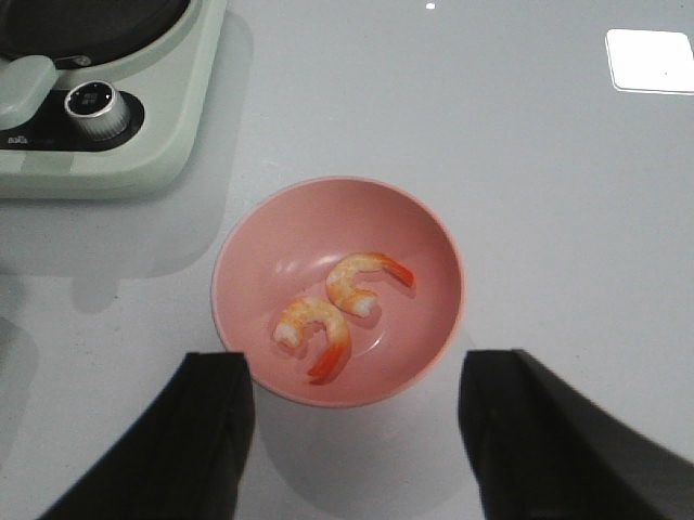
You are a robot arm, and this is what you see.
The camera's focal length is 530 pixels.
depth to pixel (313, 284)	34.6 cm
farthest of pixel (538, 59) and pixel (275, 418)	pixel (538, 59)
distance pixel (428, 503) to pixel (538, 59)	35.6 cm
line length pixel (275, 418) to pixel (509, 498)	24.9 cm
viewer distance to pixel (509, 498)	8.3 cm
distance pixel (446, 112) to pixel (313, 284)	18.4 cm
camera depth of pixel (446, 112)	42.5 cm
